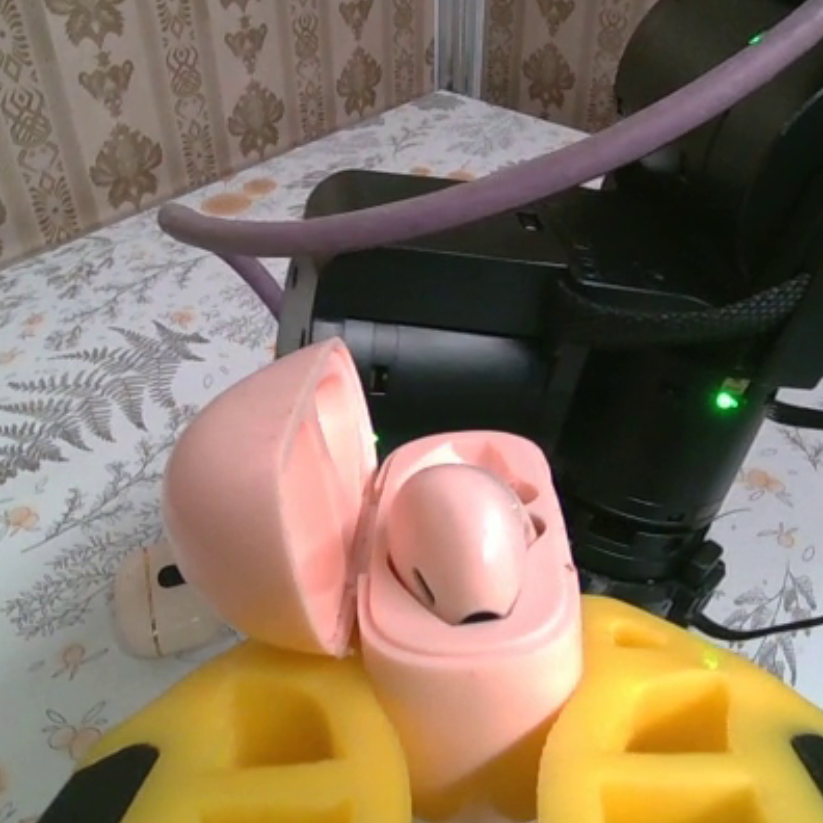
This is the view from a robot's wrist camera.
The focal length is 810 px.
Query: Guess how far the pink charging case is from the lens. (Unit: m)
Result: Approximately 0.06 metres.
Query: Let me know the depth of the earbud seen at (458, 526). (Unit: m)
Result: Approximately 0.07 metres.
